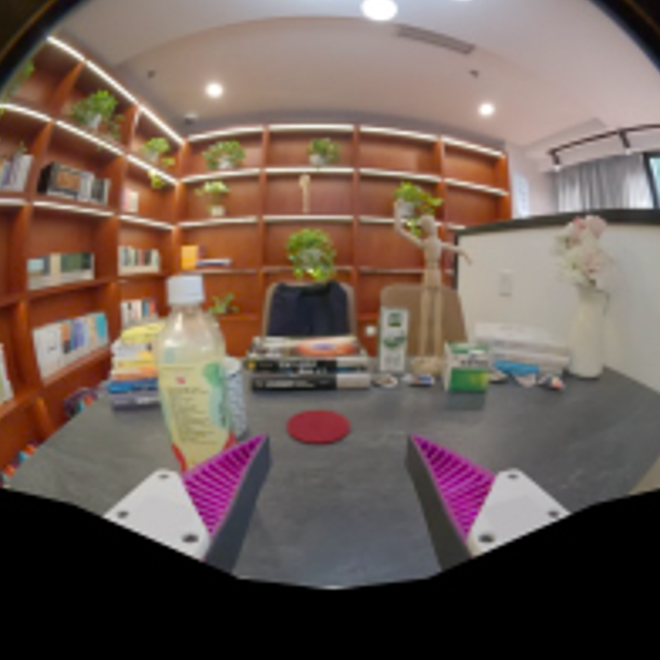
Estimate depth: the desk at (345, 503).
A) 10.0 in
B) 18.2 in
A
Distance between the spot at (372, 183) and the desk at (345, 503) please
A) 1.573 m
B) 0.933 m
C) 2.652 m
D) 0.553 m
C
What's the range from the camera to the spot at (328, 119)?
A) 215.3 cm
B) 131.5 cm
A
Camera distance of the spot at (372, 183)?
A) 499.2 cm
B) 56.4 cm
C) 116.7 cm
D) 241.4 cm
D
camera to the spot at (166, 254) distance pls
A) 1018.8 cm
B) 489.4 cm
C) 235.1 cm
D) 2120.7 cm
C
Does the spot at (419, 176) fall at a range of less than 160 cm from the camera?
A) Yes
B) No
B
